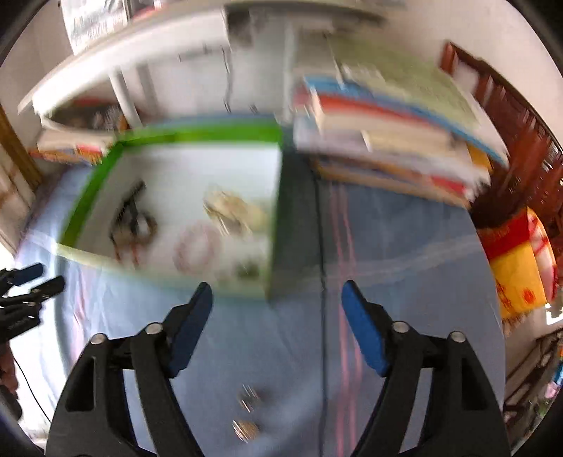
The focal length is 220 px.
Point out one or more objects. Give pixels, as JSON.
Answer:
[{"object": "pink bracelet", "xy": [197, 250]}]

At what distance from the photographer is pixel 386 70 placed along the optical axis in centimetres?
17.2

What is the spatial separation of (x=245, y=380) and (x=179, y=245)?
0.174 meters

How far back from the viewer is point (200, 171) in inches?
12.09

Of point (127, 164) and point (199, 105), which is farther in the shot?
point (199, 105)

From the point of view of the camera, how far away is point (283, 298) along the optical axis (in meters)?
0.222

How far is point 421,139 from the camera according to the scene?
193mm

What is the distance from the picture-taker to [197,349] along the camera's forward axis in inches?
7.52

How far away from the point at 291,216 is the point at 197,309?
0.197 metres

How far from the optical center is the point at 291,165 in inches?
12.07

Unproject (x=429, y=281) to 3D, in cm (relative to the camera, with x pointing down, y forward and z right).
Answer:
(6.8, 22.1, 19.1)

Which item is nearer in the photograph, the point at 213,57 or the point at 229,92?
the point at 213,57

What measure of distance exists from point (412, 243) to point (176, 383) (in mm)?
329

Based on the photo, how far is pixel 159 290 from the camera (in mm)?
221

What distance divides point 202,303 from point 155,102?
1.709ft

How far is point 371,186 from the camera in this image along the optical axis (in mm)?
281

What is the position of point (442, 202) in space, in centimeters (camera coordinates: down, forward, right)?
(-4.3, 27.8, 26.6)

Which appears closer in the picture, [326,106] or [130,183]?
[326,106]
